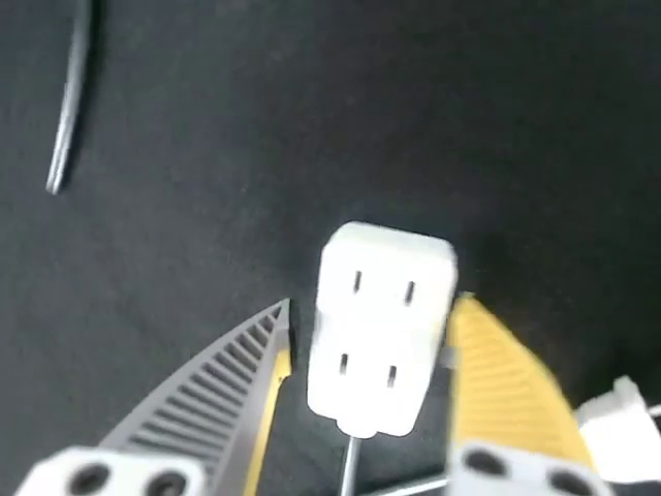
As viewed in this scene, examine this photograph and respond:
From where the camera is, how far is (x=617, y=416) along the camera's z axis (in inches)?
4.20

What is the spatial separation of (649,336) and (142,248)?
139 mm

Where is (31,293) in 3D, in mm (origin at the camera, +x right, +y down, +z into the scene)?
(-95, 17, 155)

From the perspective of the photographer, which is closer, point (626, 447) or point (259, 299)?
point (626, 447)

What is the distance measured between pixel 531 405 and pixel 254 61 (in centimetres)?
10.4

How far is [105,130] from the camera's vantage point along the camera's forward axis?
139mm

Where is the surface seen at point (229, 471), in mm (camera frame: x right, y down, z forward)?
(-15, 37, 77)

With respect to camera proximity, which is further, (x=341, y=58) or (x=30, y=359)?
(x=30, y=359)

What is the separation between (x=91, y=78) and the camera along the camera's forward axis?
138 millimetres

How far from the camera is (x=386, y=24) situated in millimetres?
117

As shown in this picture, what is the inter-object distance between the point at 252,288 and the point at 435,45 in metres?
0.081

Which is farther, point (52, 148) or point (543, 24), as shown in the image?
point (52, 148)

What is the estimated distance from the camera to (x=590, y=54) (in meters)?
0.108

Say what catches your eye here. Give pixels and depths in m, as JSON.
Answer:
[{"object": "outlet block", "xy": [382, 326], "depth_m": 0.108}]

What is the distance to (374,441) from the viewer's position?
0.136 m

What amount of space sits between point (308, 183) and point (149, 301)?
62 millimetres

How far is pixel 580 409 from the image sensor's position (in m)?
0.118

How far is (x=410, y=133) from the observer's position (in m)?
0.120
